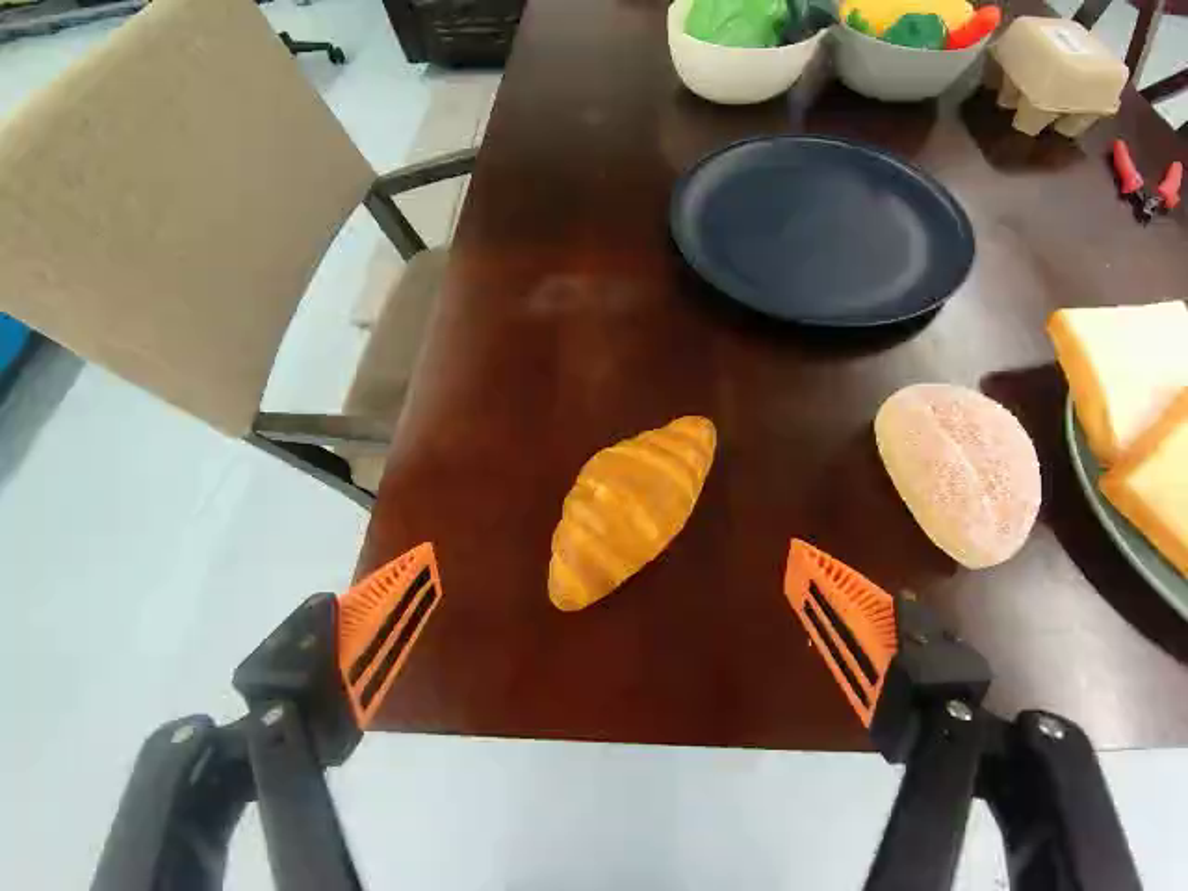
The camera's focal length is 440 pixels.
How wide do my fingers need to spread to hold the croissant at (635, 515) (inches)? 2.5 in
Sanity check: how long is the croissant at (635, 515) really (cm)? 13.4 cm
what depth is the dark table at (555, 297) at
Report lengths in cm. 37.1 cm
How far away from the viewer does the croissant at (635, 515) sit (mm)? 239 mm
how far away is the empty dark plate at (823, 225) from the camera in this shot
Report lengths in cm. 39.8 cm
